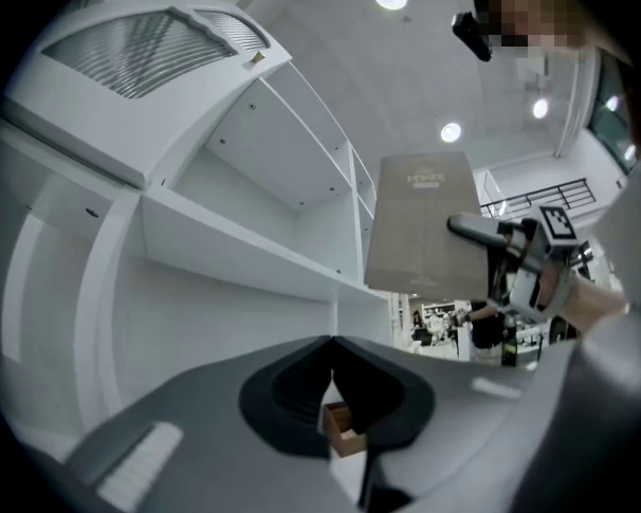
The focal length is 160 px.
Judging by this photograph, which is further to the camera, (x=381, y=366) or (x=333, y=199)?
(x=333, y=199)

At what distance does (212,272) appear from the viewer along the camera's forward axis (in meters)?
0.286

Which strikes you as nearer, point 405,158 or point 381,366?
point 381,366

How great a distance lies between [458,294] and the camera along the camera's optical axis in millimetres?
160

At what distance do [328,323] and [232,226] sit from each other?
1.999 feet

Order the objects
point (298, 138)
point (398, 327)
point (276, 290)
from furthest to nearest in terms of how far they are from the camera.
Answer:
point (398, 327) → point (276, 290) → point (298, 138)

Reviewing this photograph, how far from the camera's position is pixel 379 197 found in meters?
0.271

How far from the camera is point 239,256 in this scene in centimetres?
19.8

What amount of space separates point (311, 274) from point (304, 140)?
326 mm

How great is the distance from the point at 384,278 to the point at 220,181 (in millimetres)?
453

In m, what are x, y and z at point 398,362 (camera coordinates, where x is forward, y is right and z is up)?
(0.065, 0.038, -0.052)

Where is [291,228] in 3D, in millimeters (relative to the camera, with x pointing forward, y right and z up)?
(570, -106, 100)

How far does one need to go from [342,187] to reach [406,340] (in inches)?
73.09

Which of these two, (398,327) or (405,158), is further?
(398,327)

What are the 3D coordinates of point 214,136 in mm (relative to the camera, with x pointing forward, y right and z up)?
(305, -269, 300)

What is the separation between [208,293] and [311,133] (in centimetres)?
44.2

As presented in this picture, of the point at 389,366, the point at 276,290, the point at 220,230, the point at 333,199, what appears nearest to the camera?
the point at 389,366

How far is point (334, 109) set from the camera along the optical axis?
239.2cm

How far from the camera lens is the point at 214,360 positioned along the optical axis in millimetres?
281

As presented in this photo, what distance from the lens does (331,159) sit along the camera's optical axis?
39.9 centimetres

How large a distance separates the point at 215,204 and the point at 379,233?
0.384m

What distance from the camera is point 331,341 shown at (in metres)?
0.102

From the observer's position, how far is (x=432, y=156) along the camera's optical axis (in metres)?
0.239
